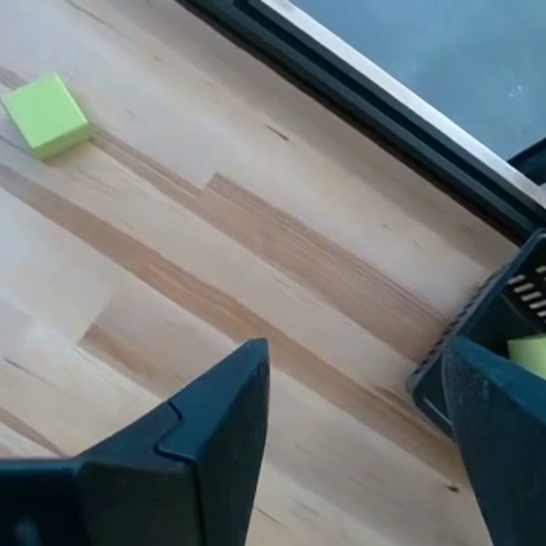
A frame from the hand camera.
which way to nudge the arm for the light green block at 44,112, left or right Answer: It's left for the light green block at 44,112.
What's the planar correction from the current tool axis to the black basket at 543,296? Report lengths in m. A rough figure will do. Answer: It's 0.12 m to the right and 0.05 m down in the gripper's frame.
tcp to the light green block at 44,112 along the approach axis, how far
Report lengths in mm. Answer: 157 mm in the pointing direction.
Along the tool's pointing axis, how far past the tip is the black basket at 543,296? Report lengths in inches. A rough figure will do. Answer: 6 in from the fingertips.
